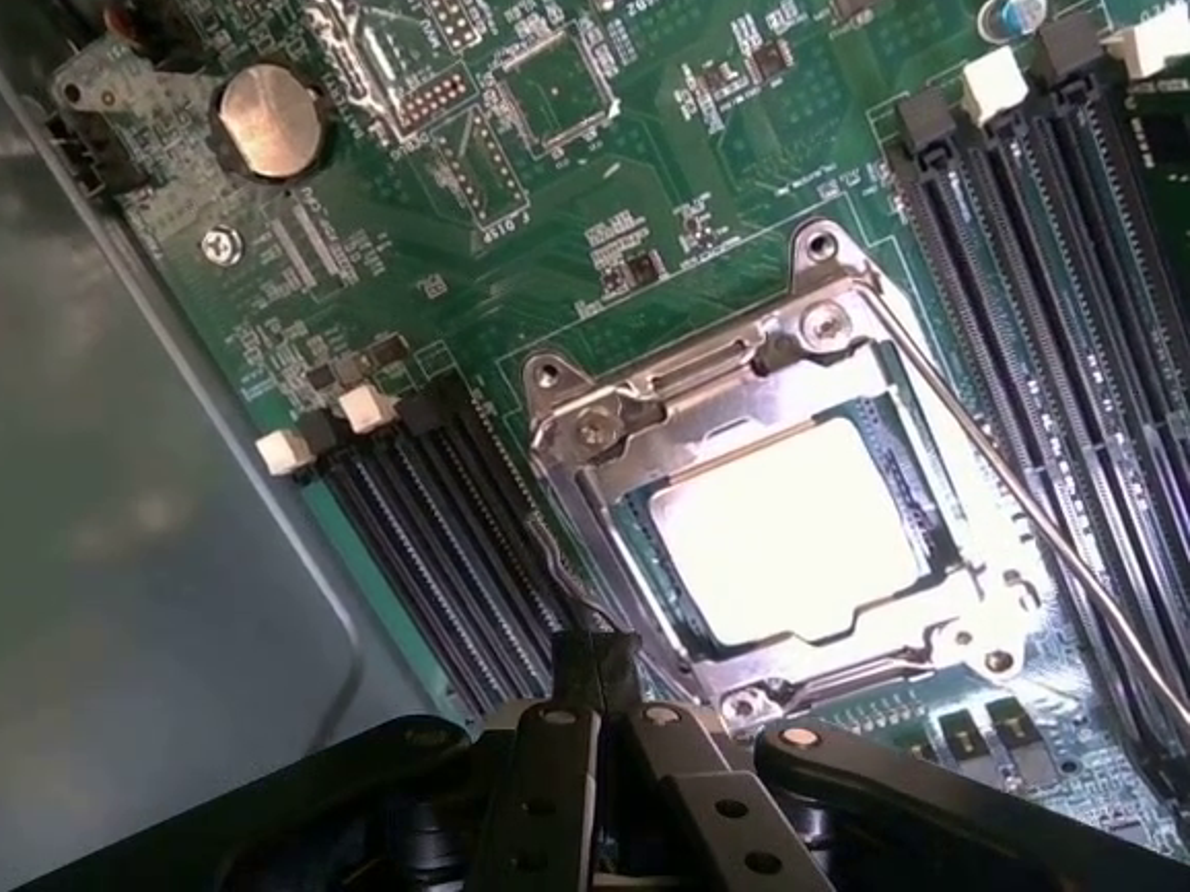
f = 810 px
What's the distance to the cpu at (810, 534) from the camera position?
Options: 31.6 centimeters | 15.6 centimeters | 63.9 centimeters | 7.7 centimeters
15.6 centimeters
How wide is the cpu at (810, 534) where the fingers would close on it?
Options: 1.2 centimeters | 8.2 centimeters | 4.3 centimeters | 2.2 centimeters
4.3 centimeters
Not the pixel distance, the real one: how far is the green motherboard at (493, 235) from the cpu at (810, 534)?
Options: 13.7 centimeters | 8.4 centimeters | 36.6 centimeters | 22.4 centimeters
8.4 centimeters
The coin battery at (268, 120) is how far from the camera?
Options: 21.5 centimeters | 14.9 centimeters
14.9 centimeters
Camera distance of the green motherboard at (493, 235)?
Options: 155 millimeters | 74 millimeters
155 millimeters
